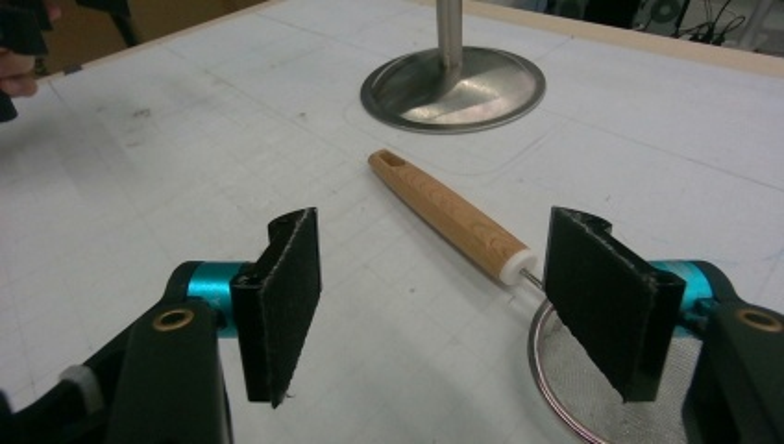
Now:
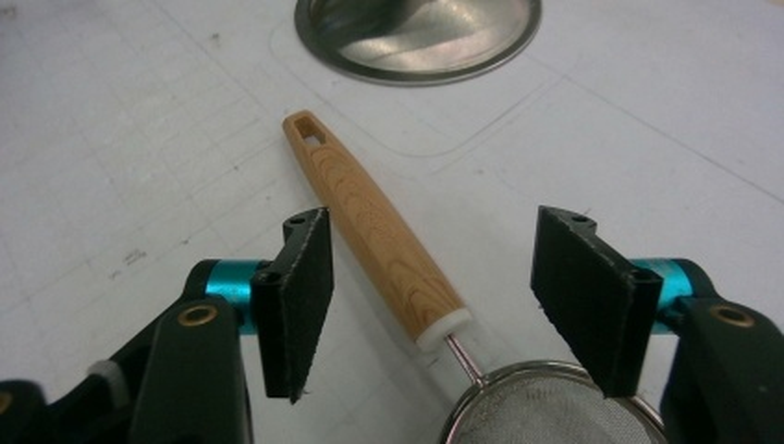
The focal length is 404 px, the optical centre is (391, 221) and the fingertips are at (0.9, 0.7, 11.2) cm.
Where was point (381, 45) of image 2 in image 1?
[430, 110]
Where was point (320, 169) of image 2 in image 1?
[406, 179]
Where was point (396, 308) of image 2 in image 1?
[482, 254]
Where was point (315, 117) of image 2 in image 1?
[392, 152]
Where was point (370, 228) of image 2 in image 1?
[452, 208]
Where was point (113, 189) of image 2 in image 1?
[241, 212]
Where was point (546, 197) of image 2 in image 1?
[575, 193]
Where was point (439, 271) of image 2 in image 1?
[507, 229]
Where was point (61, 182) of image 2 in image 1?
[201, 211]
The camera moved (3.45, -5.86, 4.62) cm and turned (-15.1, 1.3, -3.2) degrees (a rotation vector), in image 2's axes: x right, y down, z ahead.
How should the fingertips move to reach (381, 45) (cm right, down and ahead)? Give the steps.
In image 1: (430, 110)
Lens distortion: small
Corrected for the turn = (430, 110) rotated by (15.1, -1.3, 3.2) degrees = (435, -14)
Shift in y = -14 - 45 = -59 px
Pixels from centre = -14 - 221 = -235 px
Depth = (focal length × move down - pixels from centre × move ahead) / shift = (404 × (-5.86) - (-235) × 4.62) / (-59) = (-2367.44 - (-1085.7)) / (-59) = -1281.74 / (-59) = 21.7 cm
Right of the camera = (x - centre x) × depth / focal length = (381 - 391) × 21.7 / 404 = -0.5 cm
Down from the camera = (y - centre y) × depth / focal length = (45 - 221) × 21.7 / 404 = -9.5 cm
Offset = (right, down, depth) - fingertips = (-0.5, -9.5, 21.7) - (0.9, 0.7, 11.2) = (-1.4, -10.2, 10.5) cm
Is that point where the fingertips would close? no
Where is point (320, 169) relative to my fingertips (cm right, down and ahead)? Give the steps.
In image 1: (406, 179)
Lens distortion: small
Corrected for the turn = (406, 179) rotated by (15.1, -1.3, 3.2) degrees = (403, 66)
Shift in y = 66 - 169 = -103 px
Pixels from centre = 66 - 221 = -155 px
Depth = (focal length × move down - pixels from centre × move ahead) / shift = (404 × (-5.86) - (-155) × 4.62) / (-103) = (-2367.44 - (-716.1)) / (-103) = -1651.34 / (-103) = 16.0 cm
Right of the camera = (x - centre x) × depth / focal length = (320 - 391) × 16.0 / 404 = -2.8 cm
Down from the camera = (y - centre y) × depth / focal length = (169 - 221) × 16.0 / 404 = -2.1 cm
Offset = (right, down, depth) - fingertips = (-2.8, -2.1, 16.0) - (0.9, 0.7, 11.2) = (-3.7, -2.8, 4.8) cm
Is that point where the fingertips would close? no
